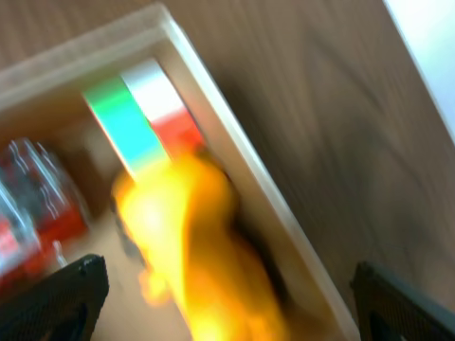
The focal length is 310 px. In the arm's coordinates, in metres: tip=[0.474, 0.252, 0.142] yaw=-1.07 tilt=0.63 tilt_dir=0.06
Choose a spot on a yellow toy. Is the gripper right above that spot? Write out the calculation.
Yellow toy: pixel (176, 207)
Spot straight below the gripper: (186, 251)
Offset right in the picture ≈ -0.005 m
Offset up in the picture ≈ 0.023 m
Picture right, in the arm's axes = (cos(yaw), sin(yaw)) = (cos(-1.07), sin(-1.07)) = (0.480, -0.877)
Picture up, in the arm's axes = (-sin(yaw), cos(yaw)) = (0.877, 0.480)
Move = offset right * picture right + offset up * picture up = -0.005 * (0.480, -0.877) + 0.023 * (0.877, 0.480) = (0.018, 0.015) m
Goal = tip + move = (0.474, 0.252) + (0.018, 0.015) = (0.492, 0.267) m
Distance to move = sqrt(0.018^2 + 0.015^2) = 0.023 m
Lined up (within 0.02 m)? 0.023 >= 0.02, so no
